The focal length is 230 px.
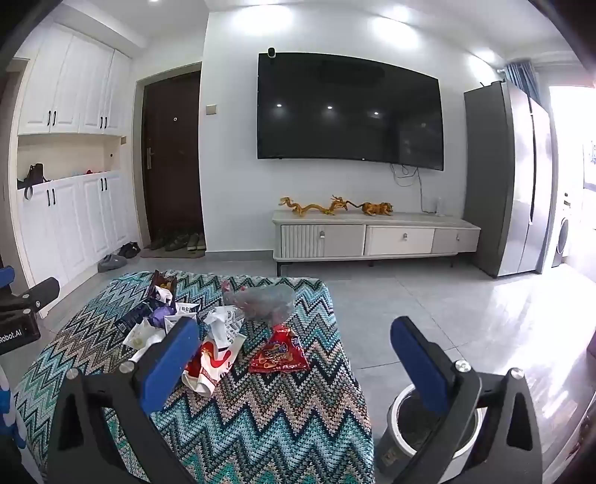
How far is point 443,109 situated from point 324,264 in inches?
72.15

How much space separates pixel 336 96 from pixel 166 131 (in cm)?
186.4

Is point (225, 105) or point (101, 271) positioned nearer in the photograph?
point (225, 105)

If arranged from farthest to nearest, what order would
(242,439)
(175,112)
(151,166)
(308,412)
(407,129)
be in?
(151,166), (175,112), (407,129), (308,412), (242,439)

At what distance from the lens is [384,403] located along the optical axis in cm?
64.2

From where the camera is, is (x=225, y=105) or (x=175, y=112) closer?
(x=225, y=105)

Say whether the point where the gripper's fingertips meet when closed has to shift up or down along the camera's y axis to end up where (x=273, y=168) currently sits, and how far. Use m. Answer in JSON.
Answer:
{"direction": "up", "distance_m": 0.650}

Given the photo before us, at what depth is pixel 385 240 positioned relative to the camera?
5.156 ft

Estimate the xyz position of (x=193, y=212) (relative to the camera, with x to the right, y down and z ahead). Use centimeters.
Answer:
(-112.6, -43.1, 232.8)

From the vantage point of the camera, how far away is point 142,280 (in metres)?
0.533

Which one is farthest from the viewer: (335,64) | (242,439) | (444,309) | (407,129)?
(407,129)

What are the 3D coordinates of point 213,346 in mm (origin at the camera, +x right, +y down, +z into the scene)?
(-116, 135, 290)

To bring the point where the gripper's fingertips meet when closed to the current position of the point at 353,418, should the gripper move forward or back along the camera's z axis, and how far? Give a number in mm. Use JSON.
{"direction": "forward", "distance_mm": 86}

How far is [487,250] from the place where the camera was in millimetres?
1505

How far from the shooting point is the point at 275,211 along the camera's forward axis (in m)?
1.740

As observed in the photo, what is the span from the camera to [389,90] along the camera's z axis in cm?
138.3

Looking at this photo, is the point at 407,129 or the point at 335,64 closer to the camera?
the point at 335,64

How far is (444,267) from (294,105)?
178.3cm

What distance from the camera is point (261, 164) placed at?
1614mm

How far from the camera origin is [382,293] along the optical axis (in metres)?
1.367

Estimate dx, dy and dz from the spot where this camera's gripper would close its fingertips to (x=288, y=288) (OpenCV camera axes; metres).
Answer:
(-0.011, 0.022, 0.226)

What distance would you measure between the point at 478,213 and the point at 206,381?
91.58 inches

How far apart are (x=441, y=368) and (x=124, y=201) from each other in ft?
9.269

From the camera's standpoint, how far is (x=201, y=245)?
2.108m

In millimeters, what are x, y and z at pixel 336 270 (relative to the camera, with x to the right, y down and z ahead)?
(309, 143, 1691)

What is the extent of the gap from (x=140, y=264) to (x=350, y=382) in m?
2.172

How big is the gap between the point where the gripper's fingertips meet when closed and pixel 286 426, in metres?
0.188
